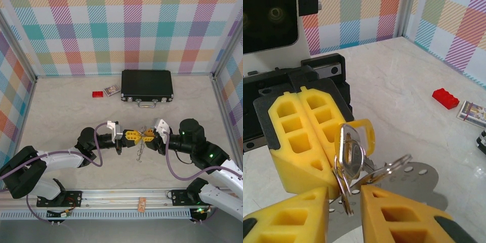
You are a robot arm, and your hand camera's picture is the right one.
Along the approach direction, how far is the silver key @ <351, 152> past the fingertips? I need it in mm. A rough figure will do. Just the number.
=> 11
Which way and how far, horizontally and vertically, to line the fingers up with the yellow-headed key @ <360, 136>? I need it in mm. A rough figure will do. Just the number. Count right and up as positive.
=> 9, 17
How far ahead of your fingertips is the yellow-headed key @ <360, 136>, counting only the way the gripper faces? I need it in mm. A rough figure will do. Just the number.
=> 27
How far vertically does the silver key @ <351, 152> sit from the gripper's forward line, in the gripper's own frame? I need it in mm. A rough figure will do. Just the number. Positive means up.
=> 18
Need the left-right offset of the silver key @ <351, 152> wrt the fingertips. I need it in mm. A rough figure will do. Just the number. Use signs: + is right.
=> 3
